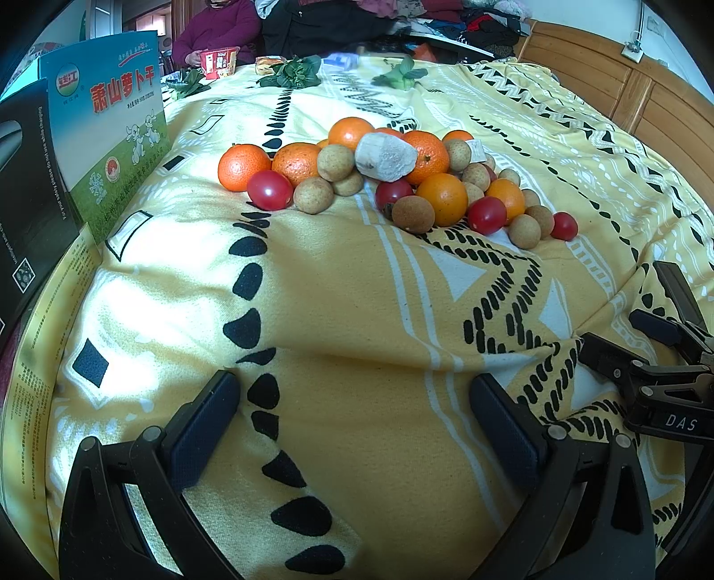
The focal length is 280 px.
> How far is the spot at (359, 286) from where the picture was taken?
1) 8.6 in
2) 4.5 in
2
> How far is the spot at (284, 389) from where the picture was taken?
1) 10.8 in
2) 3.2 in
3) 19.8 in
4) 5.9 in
2
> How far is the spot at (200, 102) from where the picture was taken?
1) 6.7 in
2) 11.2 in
2
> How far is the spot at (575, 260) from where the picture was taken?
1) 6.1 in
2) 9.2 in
1
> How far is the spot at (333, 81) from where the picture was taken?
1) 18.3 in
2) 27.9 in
1
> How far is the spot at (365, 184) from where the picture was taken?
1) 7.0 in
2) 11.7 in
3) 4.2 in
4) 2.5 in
1
